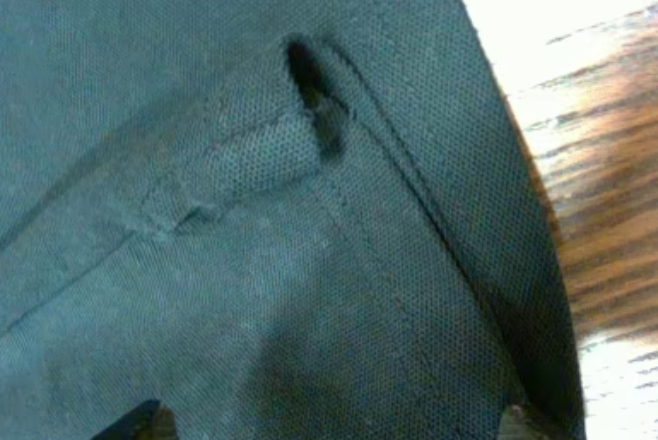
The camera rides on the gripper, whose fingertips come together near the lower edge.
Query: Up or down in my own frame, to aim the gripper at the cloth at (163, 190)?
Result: up
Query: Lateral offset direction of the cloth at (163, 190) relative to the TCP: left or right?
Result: left
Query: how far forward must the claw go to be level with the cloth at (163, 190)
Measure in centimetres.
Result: 5.3
